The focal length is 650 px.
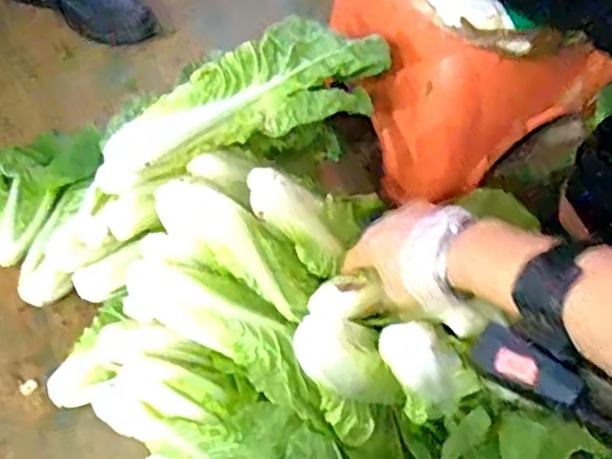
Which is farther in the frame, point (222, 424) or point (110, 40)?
point (110, 40)

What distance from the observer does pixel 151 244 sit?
1.812 feet

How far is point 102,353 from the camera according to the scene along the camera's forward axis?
22.33 inches

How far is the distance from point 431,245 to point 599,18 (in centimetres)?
29.3

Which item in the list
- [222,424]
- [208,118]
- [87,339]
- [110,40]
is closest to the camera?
[222,424]

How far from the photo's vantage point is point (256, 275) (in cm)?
51.8

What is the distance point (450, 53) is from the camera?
0.609m

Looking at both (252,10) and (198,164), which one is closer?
(198,164)

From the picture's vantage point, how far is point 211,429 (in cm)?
48.8

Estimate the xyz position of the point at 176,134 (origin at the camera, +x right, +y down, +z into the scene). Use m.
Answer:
(-0.109, -0.080, 0.549)

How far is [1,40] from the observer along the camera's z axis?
35.41 inches

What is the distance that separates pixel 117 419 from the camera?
0.548m

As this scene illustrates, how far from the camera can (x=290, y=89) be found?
55.0cm

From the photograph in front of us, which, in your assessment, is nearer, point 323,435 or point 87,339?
point 323,435

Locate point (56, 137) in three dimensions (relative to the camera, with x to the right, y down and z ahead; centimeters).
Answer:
(-29.6, -10.9, 77.3)

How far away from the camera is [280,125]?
0.550m

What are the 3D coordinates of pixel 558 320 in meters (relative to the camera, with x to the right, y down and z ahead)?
(0.146, 0.053, 0.376)

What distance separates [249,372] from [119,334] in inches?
4.93

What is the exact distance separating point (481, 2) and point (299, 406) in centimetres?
37.4

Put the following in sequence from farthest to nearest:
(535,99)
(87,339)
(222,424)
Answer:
(535,99), (87,339), (222,424)

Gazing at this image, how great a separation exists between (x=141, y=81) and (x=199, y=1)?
0.469 ft

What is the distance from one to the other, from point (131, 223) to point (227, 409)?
19.9 centimetres

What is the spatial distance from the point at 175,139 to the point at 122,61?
0.407 meters
